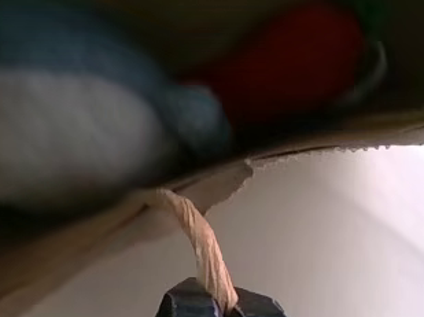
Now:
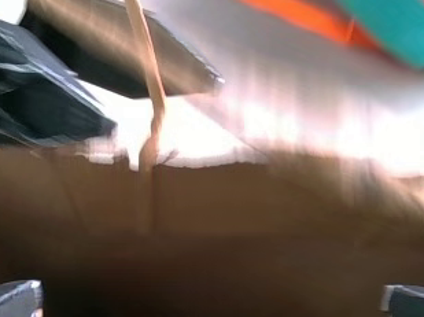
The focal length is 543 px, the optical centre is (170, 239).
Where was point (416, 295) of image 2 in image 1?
on the gripper
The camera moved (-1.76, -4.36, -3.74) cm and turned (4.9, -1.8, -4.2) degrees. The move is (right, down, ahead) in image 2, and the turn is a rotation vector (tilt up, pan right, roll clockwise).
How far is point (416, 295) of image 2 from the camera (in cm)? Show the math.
In image 1: it moves with the camera, so can't triangulate
Depth by eye ~ 9.4 cm
